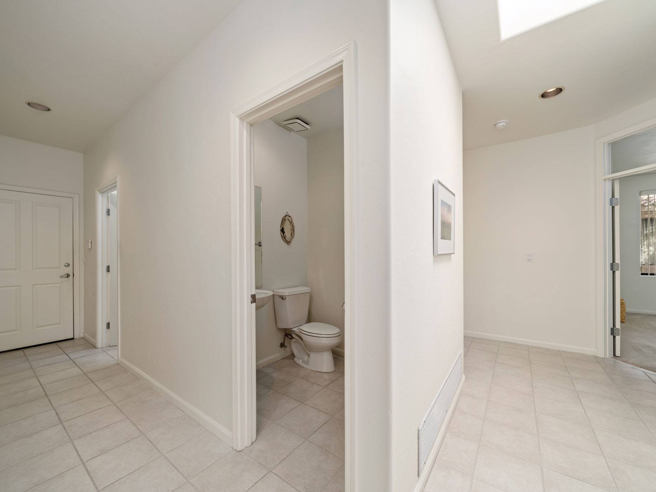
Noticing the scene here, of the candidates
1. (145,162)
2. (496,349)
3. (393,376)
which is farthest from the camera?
(496,349)

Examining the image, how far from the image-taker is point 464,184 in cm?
389

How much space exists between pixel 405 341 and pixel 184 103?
220 centimetres

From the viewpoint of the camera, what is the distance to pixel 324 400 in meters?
2.19

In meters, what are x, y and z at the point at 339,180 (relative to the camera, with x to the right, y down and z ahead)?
(0.13, -0.74, 3.15)

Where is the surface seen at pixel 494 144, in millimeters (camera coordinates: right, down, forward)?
(2158, -1314, 3647)

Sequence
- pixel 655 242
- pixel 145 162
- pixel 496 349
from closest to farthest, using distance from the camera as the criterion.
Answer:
pixel 145 162 → pixel 496 349 → pixel 655 242

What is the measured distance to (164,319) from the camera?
7.32 feet

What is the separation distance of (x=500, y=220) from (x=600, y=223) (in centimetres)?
93

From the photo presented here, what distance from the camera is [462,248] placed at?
2.45 m

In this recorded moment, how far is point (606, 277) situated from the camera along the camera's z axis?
296 cm

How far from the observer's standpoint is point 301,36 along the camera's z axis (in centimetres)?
134

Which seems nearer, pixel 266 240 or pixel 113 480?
pixel 113 480

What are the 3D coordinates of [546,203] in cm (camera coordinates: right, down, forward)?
(259, -51, 334)

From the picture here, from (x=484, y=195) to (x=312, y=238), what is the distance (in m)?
2.36

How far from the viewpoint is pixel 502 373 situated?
8.61 feet

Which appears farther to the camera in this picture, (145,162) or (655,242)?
(655,242)

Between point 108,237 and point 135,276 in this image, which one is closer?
point 135,276

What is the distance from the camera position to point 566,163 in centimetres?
323

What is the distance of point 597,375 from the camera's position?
8.47 ft

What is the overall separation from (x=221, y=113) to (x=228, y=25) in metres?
0.52

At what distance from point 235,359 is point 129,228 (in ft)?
6.21

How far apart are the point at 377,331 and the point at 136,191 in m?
2.62
